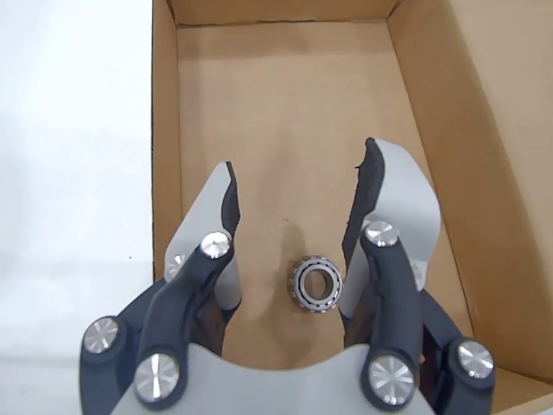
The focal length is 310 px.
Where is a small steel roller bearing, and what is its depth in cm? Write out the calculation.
Position in the image: (317, 285)
Edges: (304, 309), (326, 258)
Apparent size = √((326 − 304)² + (309 − 258)²) = 56 px
Physical size ≈ 3.5 cm
Depth = focal length × physical size ÷ apparent size = 310 × 3.5 ÷ 56 = 19.4 cm
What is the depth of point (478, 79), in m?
0.207
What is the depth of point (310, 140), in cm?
24.9
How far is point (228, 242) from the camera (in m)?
0.087
